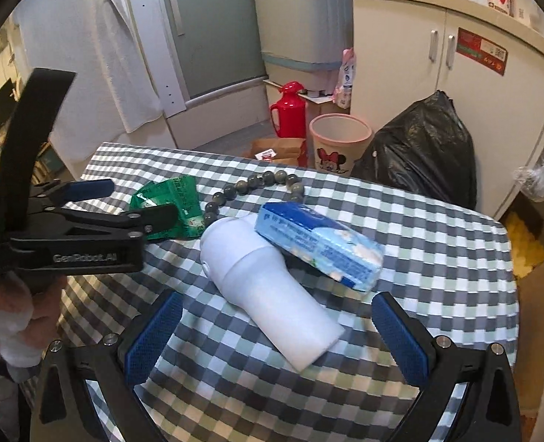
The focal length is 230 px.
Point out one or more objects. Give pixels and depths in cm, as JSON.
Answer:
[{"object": "white plastic bottle", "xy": [267, 288], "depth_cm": 11.3}]

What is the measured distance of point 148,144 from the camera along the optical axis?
1027mm

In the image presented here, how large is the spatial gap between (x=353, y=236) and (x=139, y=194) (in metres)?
0.17

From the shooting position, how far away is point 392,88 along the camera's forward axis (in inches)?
22.79

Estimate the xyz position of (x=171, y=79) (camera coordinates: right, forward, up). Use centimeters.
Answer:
(-50.2, 89.2, 69.9)

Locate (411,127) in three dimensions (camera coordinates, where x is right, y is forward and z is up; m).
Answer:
(0.372, 0.491, 0.252)

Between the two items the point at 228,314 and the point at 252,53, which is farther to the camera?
the point at 252,53

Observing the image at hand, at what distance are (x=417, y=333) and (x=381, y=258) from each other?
0.142 ft

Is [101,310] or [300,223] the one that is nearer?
[300,223]

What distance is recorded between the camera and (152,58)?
0.75 m

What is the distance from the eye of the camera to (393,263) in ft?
0.46

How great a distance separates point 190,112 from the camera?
1071 mm

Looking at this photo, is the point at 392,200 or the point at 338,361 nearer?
the point at 338,361

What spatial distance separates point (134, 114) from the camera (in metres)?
0.85

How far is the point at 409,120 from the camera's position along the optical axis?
1.612ft

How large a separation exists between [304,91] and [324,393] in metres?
1.02

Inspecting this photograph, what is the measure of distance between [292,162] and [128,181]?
1.581 ft

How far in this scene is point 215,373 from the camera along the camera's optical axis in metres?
0.11
